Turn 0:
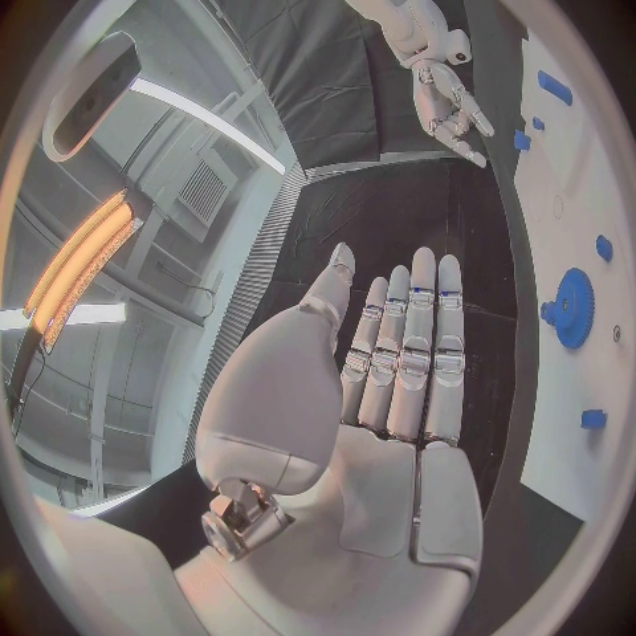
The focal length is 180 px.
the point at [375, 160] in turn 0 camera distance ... 1.07m
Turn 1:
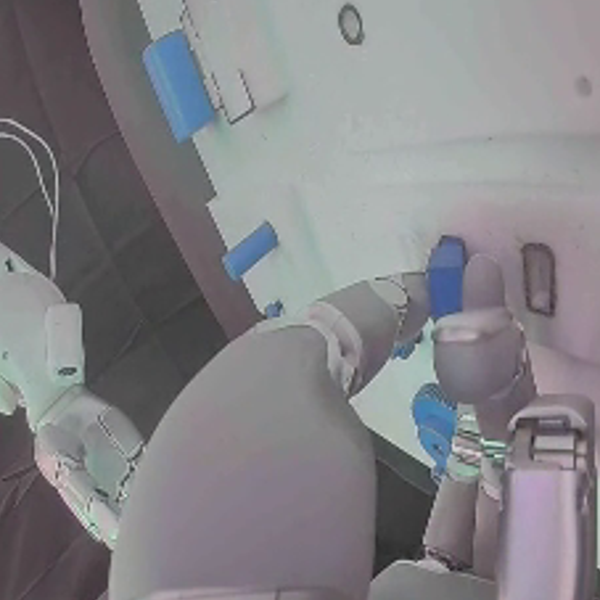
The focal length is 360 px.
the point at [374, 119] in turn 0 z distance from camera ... 0.85m
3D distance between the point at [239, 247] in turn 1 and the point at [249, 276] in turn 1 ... 0.11m
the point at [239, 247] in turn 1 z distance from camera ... 0.24m
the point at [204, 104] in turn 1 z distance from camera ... 0.26m
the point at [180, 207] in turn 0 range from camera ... 1.58m
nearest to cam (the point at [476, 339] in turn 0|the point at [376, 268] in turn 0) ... the point at [476, 339] in turn 0
